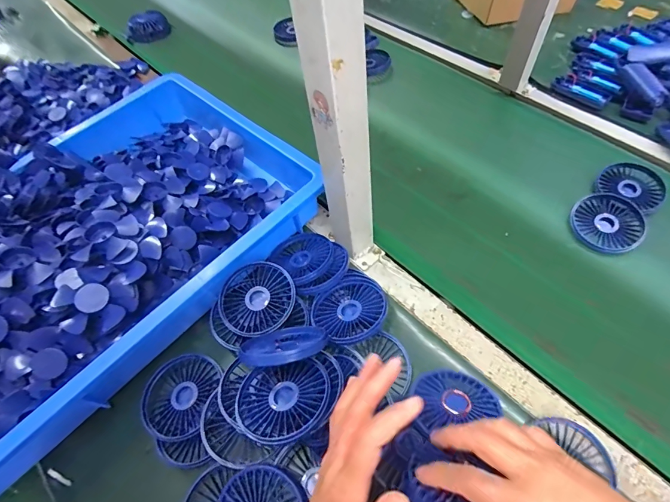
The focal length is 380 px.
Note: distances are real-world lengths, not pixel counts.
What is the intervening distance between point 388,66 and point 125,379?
65.8 centimetres

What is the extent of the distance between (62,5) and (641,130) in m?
1.28

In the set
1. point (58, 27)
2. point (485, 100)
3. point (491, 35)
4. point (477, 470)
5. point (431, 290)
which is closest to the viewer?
point (477, 470)

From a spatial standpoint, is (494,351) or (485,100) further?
(485,100)

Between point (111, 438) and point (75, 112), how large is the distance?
0.57 meters

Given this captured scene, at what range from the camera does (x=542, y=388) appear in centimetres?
39.7

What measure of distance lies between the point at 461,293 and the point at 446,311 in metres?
0.10

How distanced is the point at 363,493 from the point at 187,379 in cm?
25.9

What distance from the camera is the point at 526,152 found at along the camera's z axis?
652mm

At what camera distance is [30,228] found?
450mm

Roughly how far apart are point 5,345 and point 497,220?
0.58m

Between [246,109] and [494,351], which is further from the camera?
[246,109]

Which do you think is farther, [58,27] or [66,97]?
[58,27]

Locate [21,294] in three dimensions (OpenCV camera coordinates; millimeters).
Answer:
(-331, 46, 417)

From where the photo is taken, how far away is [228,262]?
17.46 inches

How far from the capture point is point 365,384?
0.30 meters

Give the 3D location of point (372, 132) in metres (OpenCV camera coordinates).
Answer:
(0.067, -0.204, 0.646)

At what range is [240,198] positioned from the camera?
52.5cm

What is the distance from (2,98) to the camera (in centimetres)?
72.3

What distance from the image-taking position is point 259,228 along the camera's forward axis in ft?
1.49

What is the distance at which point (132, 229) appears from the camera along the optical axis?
44.3 centimetres

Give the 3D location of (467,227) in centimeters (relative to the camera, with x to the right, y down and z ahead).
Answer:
(18.5, -3.3, 51.9)

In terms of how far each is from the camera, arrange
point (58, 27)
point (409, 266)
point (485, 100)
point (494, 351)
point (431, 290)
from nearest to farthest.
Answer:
1. point (494, 351)
2. point (431, 290)
3. point (409, 266)
4. point (485, 100)
5. point (58, 27)
